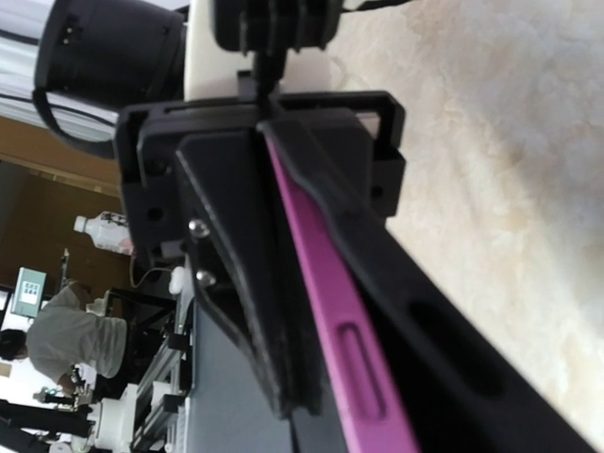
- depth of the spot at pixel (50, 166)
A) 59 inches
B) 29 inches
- A
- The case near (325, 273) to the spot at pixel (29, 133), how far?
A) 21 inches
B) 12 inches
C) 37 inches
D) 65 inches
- D
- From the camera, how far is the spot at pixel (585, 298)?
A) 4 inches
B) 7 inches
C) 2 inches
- B
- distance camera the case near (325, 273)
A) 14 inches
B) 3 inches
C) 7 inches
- B
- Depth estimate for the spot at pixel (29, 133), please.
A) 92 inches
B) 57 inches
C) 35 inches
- B
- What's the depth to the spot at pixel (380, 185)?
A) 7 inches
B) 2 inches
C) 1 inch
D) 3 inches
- A
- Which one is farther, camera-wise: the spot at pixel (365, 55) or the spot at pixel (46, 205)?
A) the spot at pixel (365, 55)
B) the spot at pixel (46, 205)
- B
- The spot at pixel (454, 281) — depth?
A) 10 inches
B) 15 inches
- A
